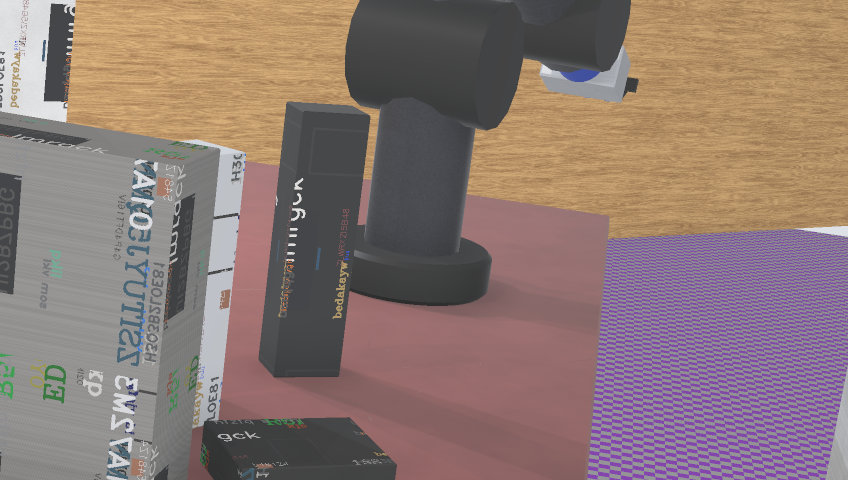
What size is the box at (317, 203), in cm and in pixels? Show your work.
Real size ≈ 18.6 cm
Edge pixels: (298, 376), (329, 104)
Size in the image = √((329 − 298)² + (376 − 104)²) = 274 px
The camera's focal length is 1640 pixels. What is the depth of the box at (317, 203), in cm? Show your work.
Distance from the camera = focal length × real size ÷ size in the image = 1640 × 18.6 ÷ 274 = 111.3 cm
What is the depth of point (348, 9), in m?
4.089
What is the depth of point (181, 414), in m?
0.883
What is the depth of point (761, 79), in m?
5.098
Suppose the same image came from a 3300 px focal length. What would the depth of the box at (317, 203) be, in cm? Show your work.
Distance from the camera = focal length × real size ÷ size in the image = 3300 × 18.6 ÷ 274 = 224.0 cm
